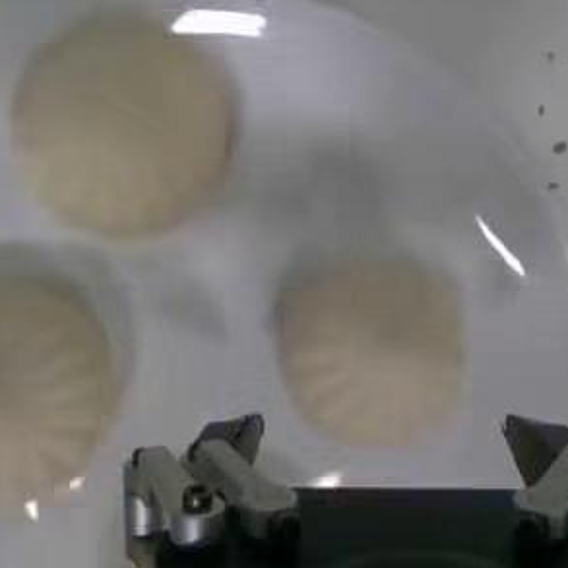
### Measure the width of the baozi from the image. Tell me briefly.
Something like 3.4 inches.

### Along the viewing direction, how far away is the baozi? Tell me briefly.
Looks like 11.4 inches.

